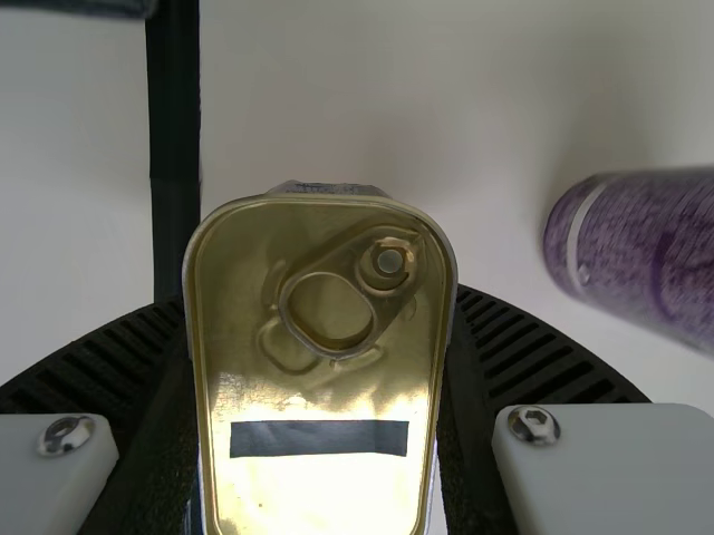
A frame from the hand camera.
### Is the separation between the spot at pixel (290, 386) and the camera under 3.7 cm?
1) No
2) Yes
1)

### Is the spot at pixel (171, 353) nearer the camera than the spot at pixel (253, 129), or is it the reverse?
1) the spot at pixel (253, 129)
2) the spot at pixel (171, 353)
2)

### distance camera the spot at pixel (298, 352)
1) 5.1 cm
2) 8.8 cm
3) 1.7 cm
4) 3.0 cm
2)

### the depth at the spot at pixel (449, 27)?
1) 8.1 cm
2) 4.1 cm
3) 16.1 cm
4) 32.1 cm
3)

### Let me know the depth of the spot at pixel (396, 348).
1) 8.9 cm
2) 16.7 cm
1)

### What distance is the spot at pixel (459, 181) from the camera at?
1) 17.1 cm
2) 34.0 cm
1)

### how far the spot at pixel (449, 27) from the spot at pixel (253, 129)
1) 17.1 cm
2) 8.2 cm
2)

